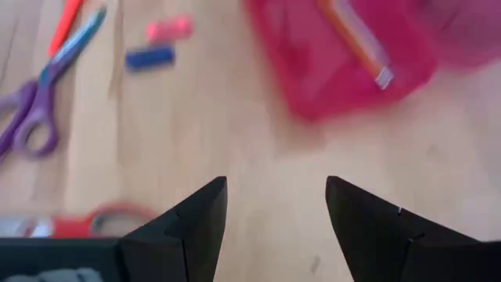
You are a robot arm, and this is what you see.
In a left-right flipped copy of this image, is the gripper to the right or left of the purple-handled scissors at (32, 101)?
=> Left.
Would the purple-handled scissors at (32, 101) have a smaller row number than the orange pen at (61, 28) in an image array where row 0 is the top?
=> No.
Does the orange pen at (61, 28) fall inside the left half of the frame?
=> Yes.
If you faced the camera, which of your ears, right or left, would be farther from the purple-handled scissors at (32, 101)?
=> Left.
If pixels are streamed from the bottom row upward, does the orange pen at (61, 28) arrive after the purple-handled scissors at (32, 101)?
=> Yes.
